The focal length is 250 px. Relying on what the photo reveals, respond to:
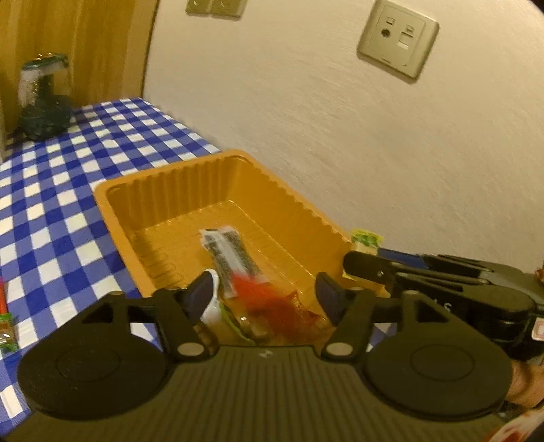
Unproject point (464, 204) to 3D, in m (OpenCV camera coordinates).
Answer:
(0.244, -0.012, 0.239)

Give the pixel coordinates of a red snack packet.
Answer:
(279,306)

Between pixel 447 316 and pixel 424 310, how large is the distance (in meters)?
0.01

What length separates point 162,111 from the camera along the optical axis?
1.789 feet

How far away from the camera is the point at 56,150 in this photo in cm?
33.2

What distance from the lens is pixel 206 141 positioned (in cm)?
46.4

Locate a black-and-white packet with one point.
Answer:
(231, 252)

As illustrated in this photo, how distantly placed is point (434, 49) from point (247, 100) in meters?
0.29

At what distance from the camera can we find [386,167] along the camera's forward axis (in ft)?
0.96

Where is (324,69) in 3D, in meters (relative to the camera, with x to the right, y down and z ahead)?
(0.078, -0.192, 0.292)

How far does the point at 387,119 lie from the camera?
0.884ft

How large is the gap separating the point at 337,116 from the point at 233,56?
21.3 centimetres

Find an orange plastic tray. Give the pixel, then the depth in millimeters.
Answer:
(163, 177), 272 millimeters

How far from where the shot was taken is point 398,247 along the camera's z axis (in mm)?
318

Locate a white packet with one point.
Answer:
(213,306)

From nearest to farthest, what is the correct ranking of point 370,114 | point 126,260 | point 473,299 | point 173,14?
point 473,299
point 126,260
point 370,114
point 173,14

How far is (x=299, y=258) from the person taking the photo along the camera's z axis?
0.31 meters

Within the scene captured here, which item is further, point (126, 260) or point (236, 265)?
point (236, 265)

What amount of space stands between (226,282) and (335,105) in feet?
0.84

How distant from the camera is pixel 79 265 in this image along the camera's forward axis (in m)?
0.22

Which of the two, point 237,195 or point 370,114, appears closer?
point 370,114
